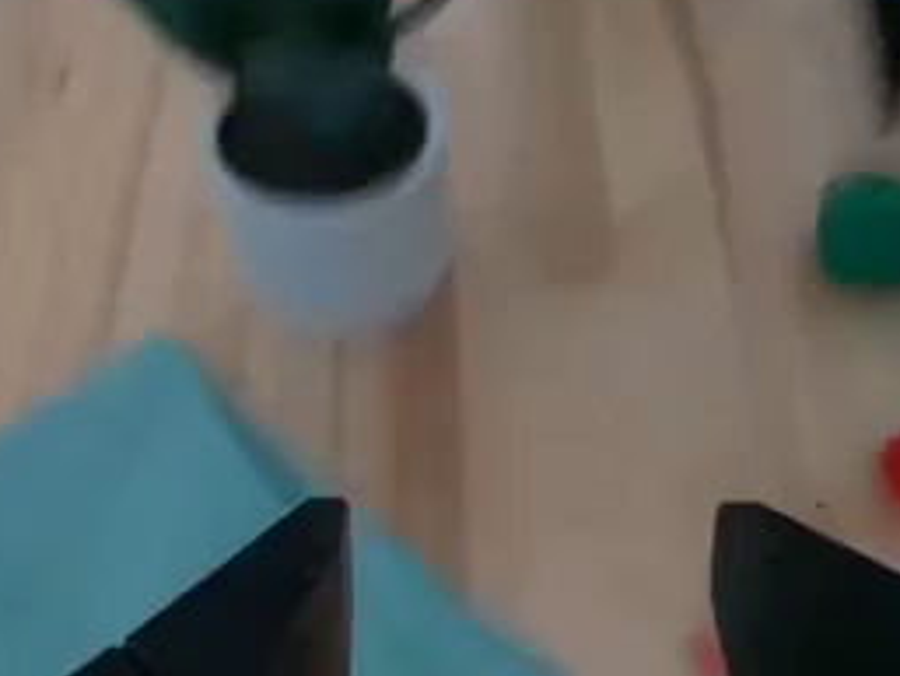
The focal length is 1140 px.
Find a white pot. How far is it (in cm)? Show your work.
Position in the image: (341, 253)
Edges: (228, 236), (441, 196)
Size in the image = sqrt((441 - 228)^2 + (236 - 196)^2) = 217 px
Real size ≈ 8.2 cm
Distance from the camera = focal length * real size / size in the image = 1140 * 8.2 / 217 = 43.1 cm
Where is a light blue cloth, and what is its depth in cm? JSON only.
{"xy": [131, 481], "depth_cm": 41.4}
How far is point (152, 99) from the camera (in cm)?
54.6
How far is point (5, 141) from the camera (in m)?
0.534
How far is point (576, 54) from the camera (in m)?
0.553
